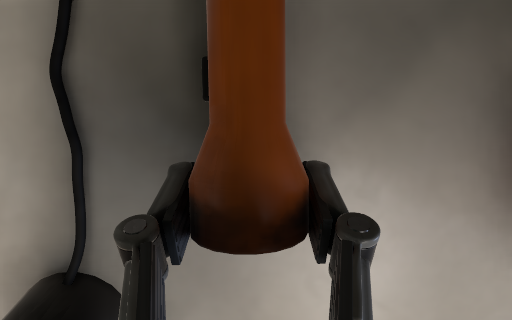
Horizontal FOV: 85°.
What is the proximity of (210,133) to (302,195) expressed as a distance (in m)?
0.045

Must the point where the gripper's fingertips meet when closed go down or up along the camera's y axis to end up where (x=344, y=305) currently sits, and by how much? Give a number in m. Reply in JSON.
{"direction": "down", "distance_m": 0.021}

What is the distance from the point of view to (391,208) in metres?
0.186

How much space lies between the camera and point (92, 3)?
165 millimetres

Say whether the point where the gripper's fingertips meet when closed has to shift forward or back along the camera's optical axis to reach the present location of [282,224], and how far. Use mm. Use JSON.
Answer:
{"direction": "back", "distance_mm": 29}

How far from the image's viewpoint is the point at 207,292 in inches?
7.73

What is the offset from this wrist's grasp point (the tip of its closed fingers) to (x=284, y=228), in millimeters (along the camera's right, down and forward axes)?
(14, 9, -28)

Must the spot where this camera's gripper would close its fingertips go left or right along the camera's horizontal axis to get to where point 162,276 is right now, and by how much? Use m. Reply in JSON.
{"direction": "left", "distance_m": 0.032}

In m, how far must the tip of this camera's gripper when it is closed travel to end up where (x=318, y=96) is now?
0.080

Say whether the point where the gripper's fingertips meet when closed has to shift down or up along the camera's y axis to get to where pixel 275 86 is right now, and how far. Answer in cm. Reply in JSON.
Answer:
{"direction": "up", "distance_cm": 4.7}

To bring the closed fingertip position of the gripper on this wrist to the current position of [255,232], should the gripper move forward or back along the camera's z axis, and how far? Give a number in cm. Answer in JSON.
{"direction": "back", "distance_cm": 3.3}

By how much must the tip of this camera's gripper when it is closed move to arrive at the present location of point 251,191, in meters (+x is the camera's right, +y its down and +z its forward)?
(0.002, -0.006, -0.034)

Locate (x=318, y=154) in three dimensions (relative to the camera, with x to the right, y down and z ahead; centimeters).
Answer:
(4.0, -0.4, 18.0)

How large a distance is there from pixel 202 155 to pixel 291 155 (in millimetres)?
36

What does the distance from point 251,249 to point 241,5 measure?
3.60 inches

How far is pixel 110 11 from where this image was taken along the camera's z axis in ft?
0.544

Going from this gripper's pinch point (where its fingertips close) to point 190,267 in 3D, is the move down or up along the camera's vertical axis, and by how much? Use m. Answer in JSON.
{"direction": "down", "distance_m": 0.057}

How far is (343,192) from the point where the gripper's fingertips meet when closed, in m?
0.078

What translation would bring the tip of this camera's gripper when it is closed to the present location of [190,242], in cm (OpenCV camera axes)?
(-4.1, 3.9, 5.5)

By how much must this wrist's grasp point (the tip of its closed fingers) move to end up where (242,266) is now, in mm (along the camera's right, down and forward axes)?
(-6, 56, 58)
